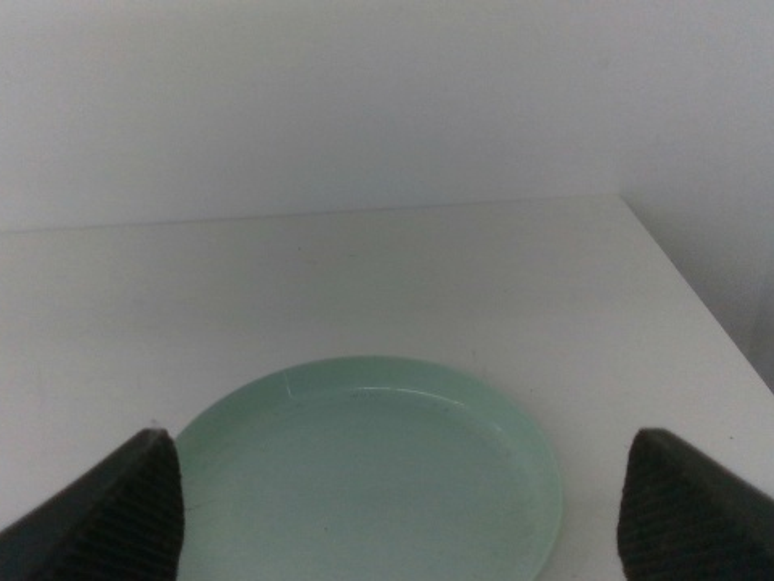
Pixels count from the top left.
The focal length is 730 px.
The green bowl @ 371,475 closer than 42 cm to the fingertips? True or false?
True

